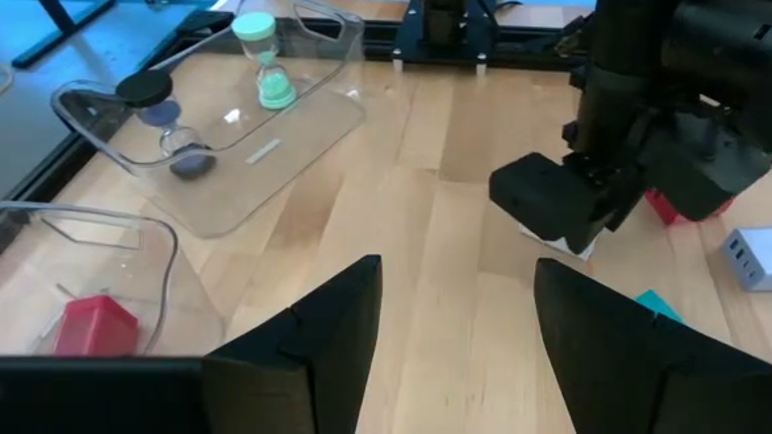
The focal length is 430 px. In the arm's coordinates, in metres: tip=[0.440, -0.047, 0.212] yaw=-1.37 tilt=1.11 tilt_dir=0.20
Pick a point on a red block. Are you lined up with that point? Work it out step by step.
Red block: at (99, 328)
Spot straight below the gripper: below the picture
Offset right in the picture ≈ -0.226 m
Offset up in the picture ≈ 0.073 m
Picture right, in the arm's axes = (cos(yaw), sin(yaw)) = (cos(-1.37), sin(-1.37)) = (0.199, -0.980)
Picture up, in the arm's axes = (-sin(yaw), cos(yaw)) = (0.980, 0.199)
Move = offset right × picture right + offset up × picture up = -0.226 × (0.199, -0.980) + 0.073 × (0.980, 0.199) = (0.027, 0.236) m
Target = tip + move = (0.440, -0.047) + (0.027, 0.236) = (0.467, 0.189) m
Length of the move = √(0.027² + 0.236²) = 0.238 m
Lined up (within 0.02 m)? 0.238 ≥ 0.02, so no
